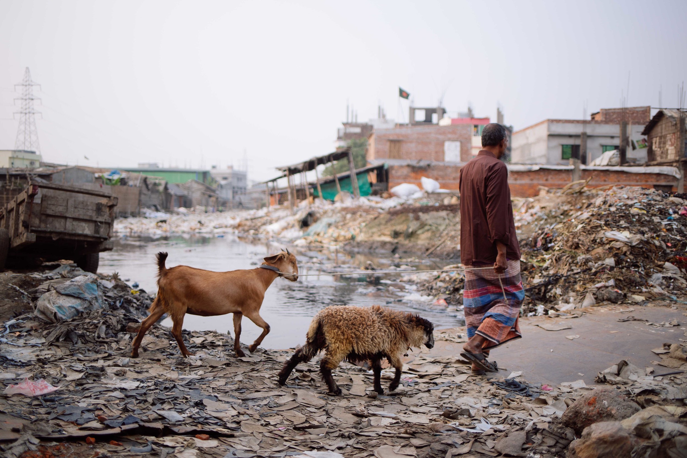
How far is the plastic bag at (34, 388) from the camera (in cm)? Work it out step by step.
Edges: (7, 386), (58, 388)
Real size ≈ 36.8 cm
Size in the image = √((58 - 7)² + (388 - 386)²) = 51 px
Focal length ≈ 430 px
Distance from the camera = focal length × real size / size in the image = 430 × 36.8 / 51 = 310.3 cm
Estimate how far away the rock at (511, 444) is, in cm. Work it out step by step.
Edges: (496, 443), (523, 443)
Real size ≈ 17.0 cm
Size in the image = 523 - 496 = 27 px
Distance from the camera = focal length × real size / size in the image = 430 × 17.0 / 27 = 270.7 cm
